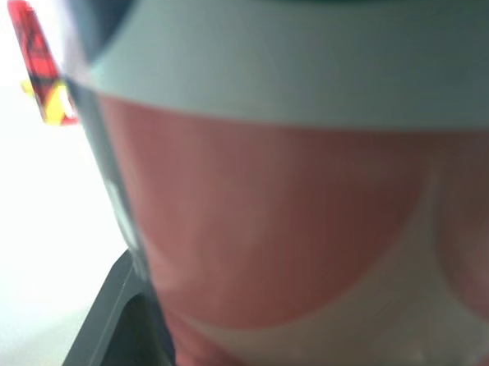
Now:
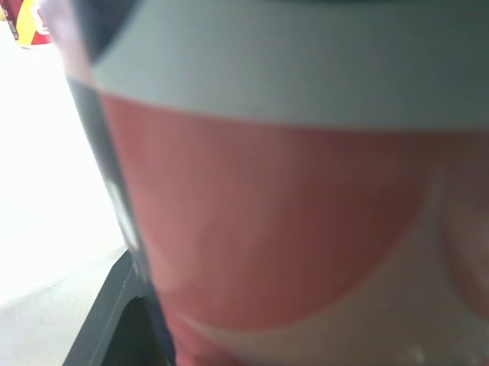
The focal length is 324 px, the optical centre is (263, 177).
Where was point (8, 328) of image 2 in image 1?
out of view
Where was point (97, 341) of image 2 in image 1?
on the gripper
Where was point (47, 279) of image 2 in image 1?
out of view
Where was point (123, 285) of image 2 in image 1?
on the gripper
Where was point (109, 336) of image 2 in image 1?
on the gripper
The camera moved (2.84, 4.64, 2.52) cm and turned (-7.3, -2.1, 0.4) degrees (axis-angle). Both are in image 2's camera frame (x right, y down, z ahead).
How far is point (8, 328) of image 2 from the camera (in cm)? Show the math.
Match in image 1: out of view, so can't triangulate
Estimated depth ≈ 11.0 cm
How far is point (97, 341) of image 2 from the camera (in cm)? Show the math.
Match in image 1: it moves with the camera, so can't triangulate
Estimated depth ≈ 6.0 cm
